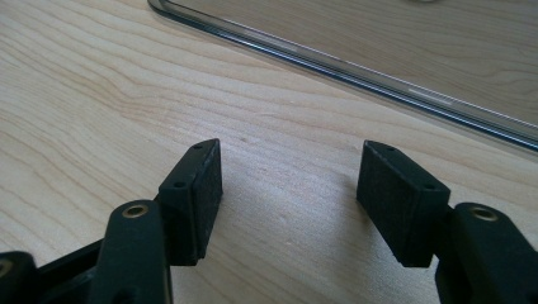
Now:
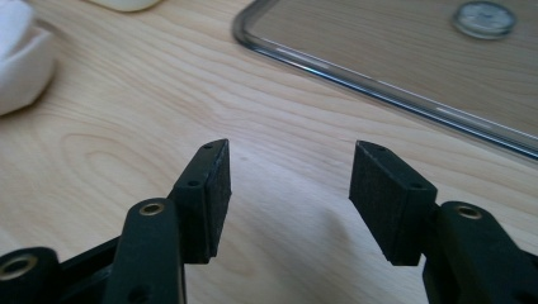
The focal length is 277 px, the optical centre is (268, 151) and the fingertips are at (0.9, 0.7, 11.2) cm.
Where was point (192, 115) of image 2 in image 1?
[93, 95]
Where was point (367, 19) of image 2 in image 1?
out of view
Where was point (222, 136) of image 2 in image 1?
[127, 116]
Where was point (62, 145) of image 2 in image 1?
out of view
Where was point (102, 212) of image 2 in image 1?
out of view
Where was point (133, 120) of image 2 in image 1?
[21, 103]
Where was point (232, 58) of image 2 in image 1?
[147, 28]
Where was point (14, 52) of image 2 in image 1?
out of view
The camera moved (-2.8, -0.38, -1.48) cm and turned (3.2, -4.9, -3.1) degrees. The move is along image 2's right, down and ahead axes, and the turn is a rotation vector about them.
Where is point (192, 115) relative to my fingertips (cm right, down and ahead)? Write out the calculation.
In image 1: (93, 95)
Lens distortion: small
Without the rotation = (93, 95) rotated by (-3.2, 4.9, 3.1) degrees = (129, 105)
Shift in x = 129 - 192 = -63 px
Pixels from centre = 129 - 268 = -139 px
Depth = (focal length * move right - pixels from centre * move ahead) / shift = (277 * (-2.8) - (-139) * (-1.48)) / (-63) = (-775.6 - 205.72) / (-63) = -981.32 / (-63) = 15.6 cm
Right of the camera = (x - centre x) * depth / focal length = (192 - 268) * 15.6 / 277 = -4.3 cm
Down from the camera = (y - centre y) * depth / focal length = (115 - 151) * 15.6 / 277 = -2.0 cm
Offset = (right, down, depth) - fingertips = (-4.3, -2.0, 15.6) - (0.9, 0.7, 11.2) = (-5.2, -2.7, 4.4) cm
Between the fingers? no
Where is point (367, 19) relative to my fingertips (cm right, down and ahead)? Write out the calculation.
In image 1: out of view, so can't triangulate
Depth by eye ≈ 19.5 cm
Right of the camera = (x - centre x) * depth / focal length = (367 - 268) * 19.5 / 277 = 7.0 cm
Down from the camera = (y - centre y) * depth / focal length = (19 - 151) * 19.5 / 277 = -9.3 cm
Offset = (right, down, depth) - fingertips = (7.0, -9.3, 19.5) - (0.9, 0.7, 11.2) = (6.1, -10.0, 8.3) cm
Between the fingers? no
